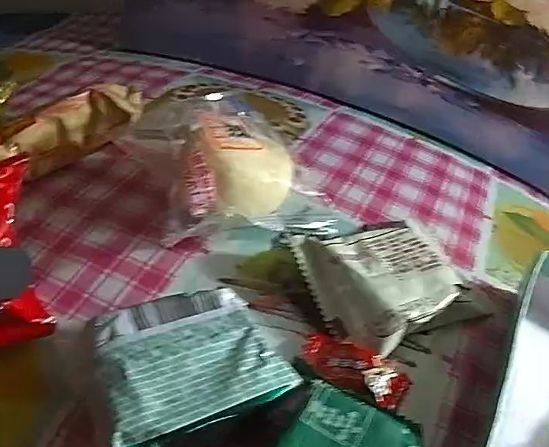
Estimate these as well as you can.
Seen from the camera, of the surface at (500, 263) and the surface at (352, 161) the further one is the surface at (352, 161).
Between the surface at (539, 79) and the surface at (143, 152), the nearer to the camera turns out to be the surface at (143, 152).
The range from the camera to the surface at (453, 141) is 13.3 inches.
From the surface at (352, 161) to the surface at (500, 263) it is 4.3 inches.
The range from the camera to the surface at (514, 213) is 11.3 inches.
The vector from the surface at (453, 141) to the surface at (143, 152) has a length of 8.9 inches.
